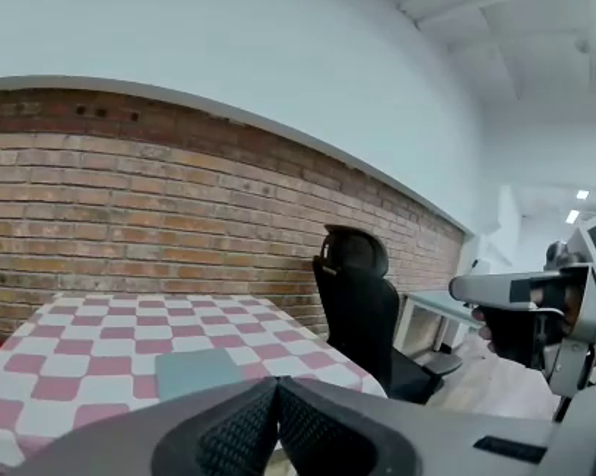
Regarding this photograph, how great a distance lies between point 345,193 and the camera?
1.157 meters

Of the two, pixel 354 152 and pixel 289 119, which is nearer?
pixel 289 119

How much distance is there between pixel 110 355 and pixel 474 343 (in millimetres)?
3856

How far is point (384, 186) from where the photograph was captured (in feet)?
4.396

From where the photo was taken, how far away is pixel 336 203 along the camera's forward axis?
112.9cm

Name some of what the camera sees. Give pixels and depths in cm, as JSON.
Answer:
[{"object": "notebook", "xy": [196, 371], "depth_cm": 31.7}, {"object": "brick wall", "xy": [100, 209], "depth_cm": 56.6}]

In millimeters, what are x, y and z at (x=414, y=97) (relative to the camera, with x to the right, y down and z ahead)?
(757, -924, 1272)

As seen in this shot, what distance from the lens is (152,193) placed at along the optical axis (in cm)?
66.4

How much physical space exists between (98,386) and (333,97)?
1.196m

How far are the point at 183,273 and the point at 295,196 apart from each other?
57.5cm

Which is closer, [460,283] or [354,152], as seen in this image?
[460,283]

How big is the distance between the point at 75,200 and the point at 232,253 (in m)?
0.599

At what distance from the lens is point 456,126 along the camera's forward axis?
1.690m

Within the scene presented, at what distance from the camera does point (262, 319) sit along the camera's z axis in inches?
26.62

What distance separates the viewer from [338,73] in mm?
912

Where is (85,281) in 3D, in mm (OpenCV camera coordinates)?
(-713, 124, 541)

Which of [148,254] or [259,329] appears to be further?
[148,254]

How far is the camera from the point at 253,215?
0.883 m
